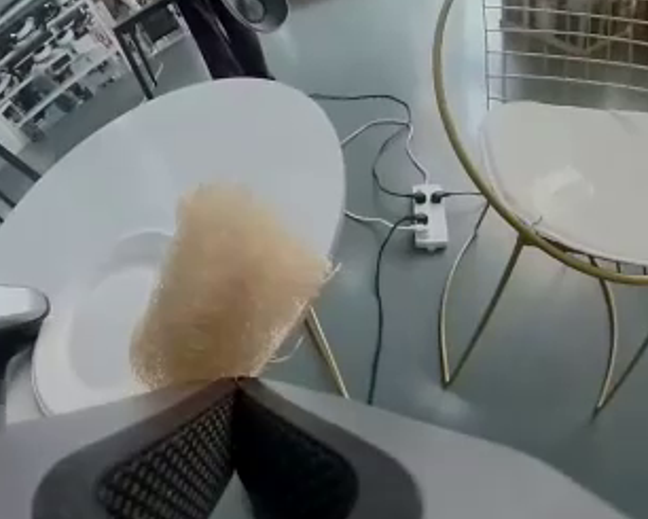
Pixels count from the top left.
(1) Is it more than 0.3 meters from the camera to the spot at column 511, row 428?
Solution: Yes
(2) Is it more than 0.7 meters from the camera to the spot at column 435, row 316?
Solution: Yes
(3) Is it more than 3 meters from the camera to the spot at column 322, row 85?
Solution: No
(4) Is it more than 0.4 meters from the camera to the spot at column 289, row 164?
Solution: No
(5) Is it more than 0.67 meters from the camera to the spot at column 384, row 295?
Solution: Yes
